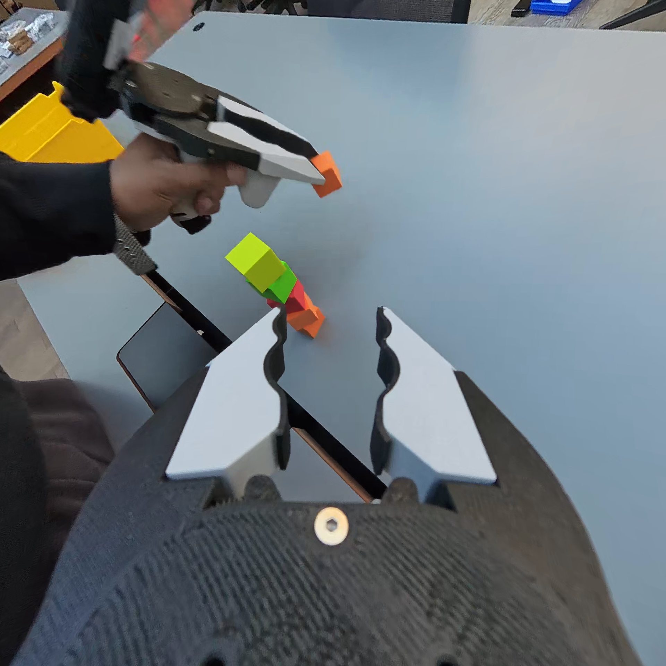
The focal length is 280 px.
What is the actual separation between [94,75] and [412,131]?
33.7 cm

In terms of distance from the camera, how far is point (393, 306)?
0.940 feet

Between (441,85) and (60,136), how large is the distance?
0.58 meters

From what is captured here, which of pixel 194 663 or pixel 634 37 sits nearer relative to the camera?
pixel 194 663

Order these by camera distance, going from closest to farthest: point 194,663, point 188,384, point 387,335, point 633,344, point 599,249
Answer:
point 194,663 → point 188,384 → point 387,335 → point 633,344 → point 599,249

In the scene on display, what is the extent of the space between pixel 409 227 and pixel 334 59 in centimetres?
40.1

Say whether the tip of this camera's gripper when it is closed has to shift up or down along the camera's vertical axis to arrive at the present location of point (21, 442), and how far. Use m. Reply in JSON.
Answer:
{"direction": "down", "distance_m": 0.098}

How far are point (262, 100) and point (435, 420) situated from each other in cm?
63.2

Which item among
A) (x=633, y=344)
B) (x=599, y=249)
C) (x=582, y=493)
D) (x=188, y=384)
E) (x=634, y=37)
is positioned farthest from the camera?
(x=634, y=37)

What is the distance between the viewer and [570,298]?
9.56 inches

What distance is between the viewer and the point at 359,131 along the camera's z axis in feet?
1.31

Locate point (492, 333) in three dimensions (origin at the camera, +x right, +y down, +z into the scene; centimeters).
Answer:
(14.3, 0.1, 25.0)

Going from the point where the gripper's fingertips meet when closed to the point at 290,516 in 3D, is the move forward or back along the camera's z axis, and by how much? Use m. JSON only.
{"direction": "back", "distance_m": 0.102}

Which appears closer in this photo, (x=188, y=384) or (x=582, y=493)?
(x=188, y=384)

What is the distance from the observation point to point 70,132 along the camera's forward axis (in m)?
0.45

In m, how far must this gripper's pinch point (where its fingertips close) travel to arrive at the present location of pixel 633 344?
0.24

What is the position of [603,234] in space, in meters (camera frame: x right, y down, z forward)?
(0.246, -0.090, 0.255)

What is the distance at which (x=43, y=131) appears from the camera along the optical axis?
0.55m

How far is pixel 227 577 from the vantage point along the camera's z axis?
0.04 meters

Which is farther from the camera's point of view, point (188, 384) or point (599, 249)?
point (599, 249)

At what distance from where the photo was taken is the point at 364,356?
27.5 cm

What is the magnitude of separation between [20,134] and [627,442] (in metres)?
0.99

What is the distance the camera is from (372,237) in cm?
32.6

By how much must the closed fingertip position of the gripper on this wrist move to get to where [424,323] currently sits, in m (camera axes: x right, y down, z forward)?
(0.089, 0.005, 0.118)

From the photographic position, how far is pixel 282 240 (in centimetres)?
36.3

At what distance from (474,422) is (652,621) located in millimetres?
228

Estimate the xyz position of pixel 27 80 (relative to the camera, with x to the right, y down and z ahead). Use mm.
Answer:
(-1473, -1219, 1349)
